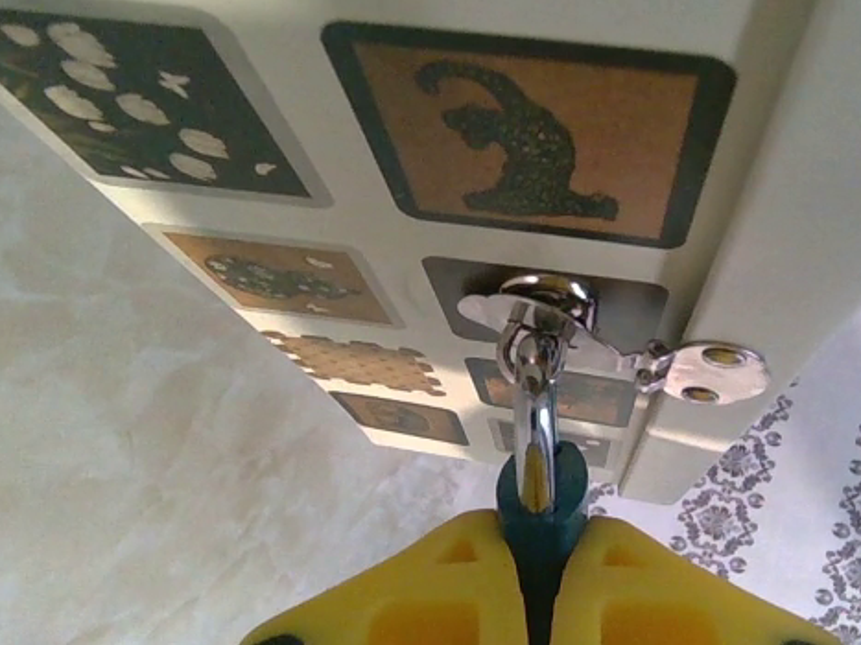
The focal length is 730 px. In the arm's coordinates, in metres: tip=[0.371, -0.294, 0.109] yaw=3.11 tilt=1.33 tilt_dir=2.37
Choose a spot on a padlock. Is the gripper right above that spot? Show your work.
Padlock: pixel (537, 439)
Spot straight below the gripper: left of the image
Error right in the image ≈ 0.011 m
Error up in the image ≈ 0.018 m
Image right, in the arm's axes = (cos(yaw), sin(yaw)) = (cos(3.11), sin(3.11)) = (-1.000, 0.032)
Image up, in the arm's axes = (-sin(yaw), cos(yaw)) = (-0.032, -1.000)
Move = error right × image right + error up × image up = 0.011 × (-1.000, 0.032) + 0.018 × (-0.032, -1.000) = (-0.012, -0.018) m
Target = tip + move = (0.371, -0.294) + (-0.012, -0.018) = (0.359, -0.312) m
Distance to move = √((-0.012)² + (-0.018)²) = 0.022 m
Lined up (within 0.02 m)? 0.022 ≥ 0.02, so no
